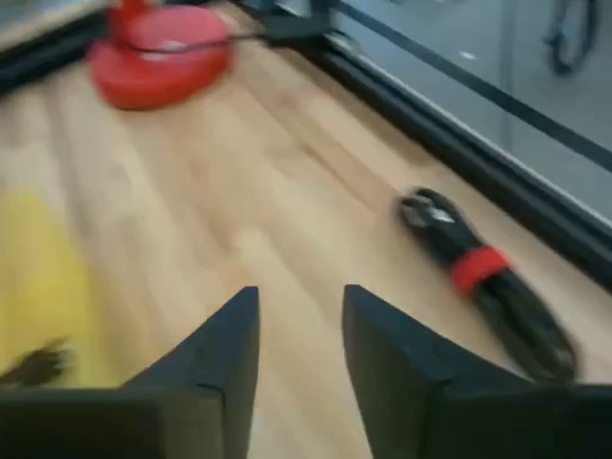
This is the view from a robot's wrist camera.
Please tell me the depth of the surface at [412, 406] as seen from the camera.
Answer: Depth: 3 inches.
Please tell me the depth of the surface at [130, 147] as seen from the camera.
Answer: Depth: 14 inches.
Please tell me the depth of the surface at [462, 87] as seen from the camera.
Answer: Depth: 65 inches.
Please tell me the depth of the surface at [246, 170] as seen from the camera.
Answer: Depth: 13 inches.
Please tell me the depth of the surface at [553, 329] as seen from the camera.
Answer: Depth: 8 inches.
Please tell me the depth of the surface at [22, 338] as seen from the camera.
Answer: Depth: 10 inches.
